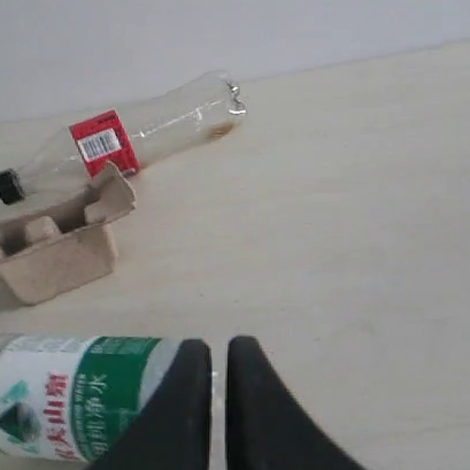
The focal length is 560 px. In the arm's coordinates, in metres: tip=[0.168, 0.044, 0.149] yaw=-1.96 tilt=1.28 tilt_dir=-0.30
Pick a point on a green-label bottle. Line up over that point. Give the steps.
Green-label bottle: pixel (44, 406)
Going straight down, the gripper lands: below the picture
Offset right in the picture ≈ -0.120 m
Offset up in the picture ≈ 0.093 m
Picture right, in the arm's axes = (cos(yaw), sin(yaw)) = (cos(-1.96), sin(-1.96)) = (-0.379, -0.925)
Picture up, in the arm's axes = (-sin(yaw), cos(yaw)) = (0.925, -0.379)
Move = offset right × picture right + offset up × picture up = -0.120 × (-0.379, -0.925) + 0.093 × (0.925, -0.379) = (0.132, 0.076) m
Goal = tip + move = (0.168, 0.044) + (0.132, 0.076) = (0.300, 0.120) m
Length of the move = √(0.132² + 0.076²) = 0.152 m
Lined up to begin with (within 0.02 m)? 0.152 ≥ 0.02, so no
